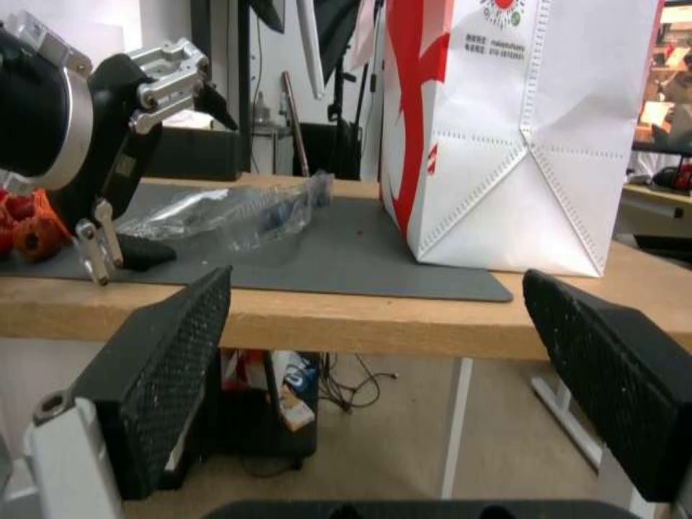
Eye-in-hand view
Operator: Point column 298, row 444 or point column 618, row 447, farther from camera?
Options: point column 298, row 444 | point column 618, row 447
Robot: point column 298, row 444
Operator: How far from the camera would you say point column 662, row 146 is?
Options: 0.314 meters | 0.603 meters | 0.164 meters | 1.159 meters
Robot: 1.159 meters
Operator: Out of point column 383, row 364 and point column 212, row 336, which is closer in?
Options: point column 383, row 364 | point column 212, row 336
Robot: point column 212, row 336
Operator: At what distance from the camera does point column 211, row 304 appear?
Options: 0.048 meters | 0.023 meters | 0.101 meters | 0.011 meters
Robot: 0.101 meters
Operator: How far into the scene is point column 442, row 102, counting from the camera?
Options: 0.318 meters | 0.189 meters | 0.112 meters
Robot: 0.318 meters
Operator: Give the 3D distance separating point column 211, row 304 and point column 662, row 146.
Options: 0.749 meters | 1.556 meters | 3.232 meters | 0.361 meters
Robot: 1.556 meters
